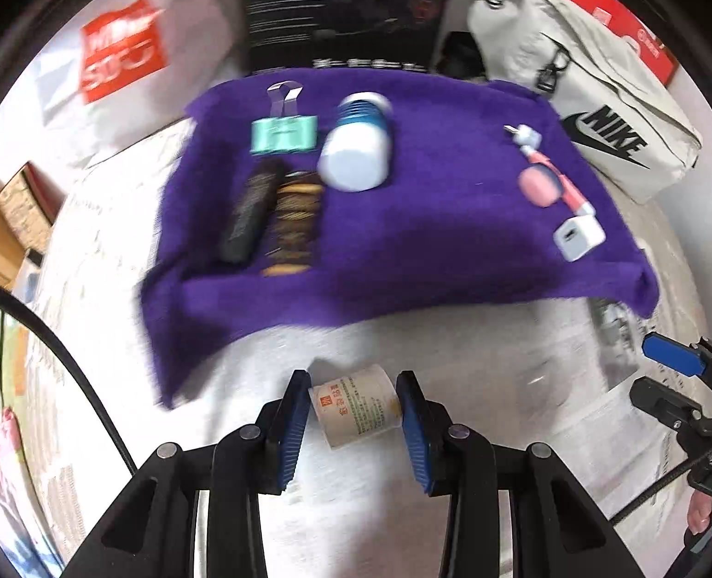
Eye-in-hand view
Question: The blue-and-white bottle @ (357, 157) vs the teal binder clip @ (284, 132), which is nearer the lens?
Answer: The blue-and-white bottle.

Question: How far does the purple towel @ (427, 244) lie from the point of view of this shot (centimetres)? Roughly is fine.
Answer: 16 centimetres.

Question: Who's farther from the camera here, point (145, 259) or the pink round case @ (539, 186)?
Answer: The pink round case @ (539, 186).

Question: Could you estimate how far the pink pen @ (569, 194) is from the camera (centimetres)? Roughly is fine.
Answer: 18 centimetres.

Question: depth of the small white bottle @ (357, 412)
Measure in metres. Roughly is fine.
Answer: 0.10 metres.

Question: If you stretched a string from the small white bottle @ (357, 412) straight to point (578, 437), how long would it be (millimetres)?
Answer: 152 millimetres.

